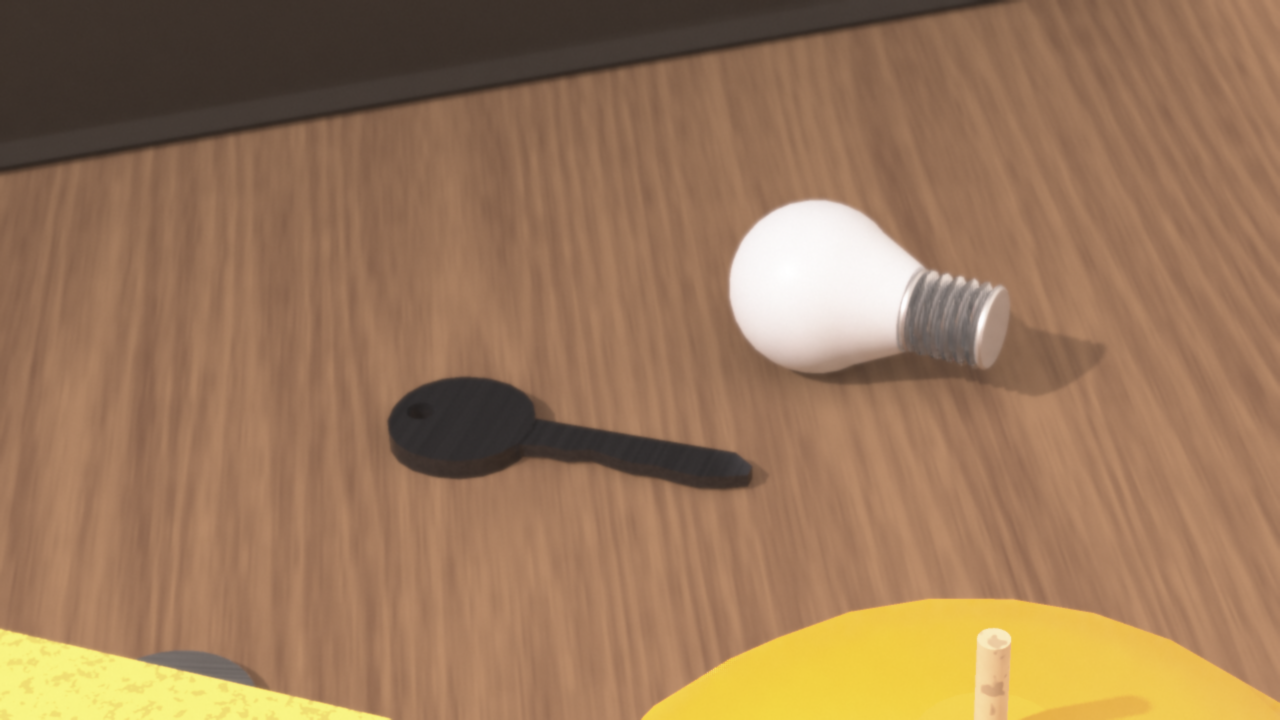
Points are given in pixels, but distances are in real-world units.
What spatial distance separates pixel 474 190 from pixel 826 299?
81 millimetres

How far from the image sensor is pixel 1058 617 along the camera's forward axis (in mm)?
234

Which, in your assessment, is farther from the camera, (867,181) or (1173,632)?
(867,181)

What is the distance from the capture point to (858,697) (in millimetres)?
221

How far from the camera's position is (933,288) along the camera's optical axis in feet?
1.242

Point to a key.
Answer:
[510,431]

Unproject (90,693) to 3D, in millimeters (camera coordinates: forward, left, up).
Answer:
(300, 59, -36)

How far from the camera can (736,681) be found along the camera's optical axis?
23.0 centimetres

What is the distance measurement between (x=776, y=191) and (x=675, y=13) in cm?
4.6

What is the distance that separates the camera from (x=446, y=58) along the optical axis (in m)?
0.458

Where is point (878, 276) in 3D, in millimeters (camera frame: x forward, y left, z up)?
(378, -32, 11)

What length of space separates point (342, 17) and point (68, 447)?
9.4cm

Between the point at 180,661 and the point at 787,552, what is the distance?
0.255 ft

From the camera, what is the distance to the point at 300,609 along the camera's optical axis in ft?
1.158

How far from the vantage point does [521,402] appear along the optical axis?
0.384 m

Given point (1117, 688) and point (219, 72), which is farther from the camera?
point (219, 72)

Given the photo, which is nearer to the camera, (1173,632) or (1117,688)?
(1117,688)

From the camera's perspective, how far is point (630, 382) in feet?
1.288
